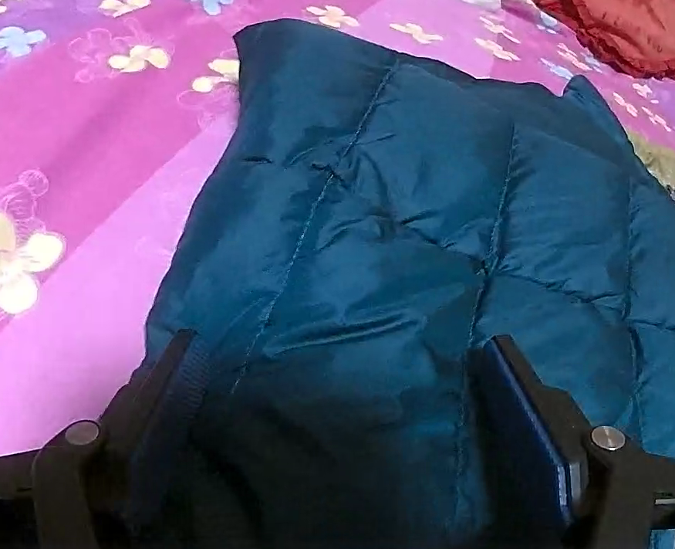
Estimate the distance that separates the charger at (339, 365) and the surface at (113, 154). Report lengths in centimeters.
I don't see a charger.
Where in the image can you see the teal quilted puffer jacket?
(426, 217)
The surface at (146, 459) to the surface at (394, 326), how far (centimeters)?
Looks like 7.7 cm.
